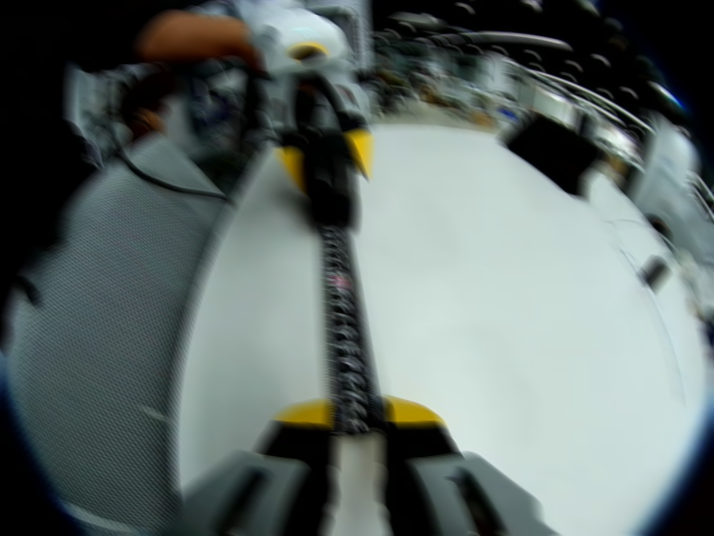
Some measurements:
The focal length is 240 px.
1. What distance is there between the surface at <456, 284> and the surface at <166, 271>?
approximately 27.4 cm
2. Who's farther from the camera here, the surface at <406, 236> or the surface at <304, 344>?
the surface at <406, 236>
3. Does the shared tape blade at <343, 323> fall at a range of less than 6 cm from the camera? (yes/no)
no
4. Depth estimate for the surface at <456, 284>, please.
approximately 17.7 cm
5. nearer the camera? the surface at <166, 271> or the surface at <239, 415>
the surface at <239, 415>
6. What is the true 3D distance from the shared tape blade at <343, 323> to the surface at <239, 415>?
approximately 9.4 cm
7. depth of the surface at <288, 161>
approximately 20.1 cm
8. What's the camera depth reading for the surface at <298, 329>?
approximately 16.0 cm
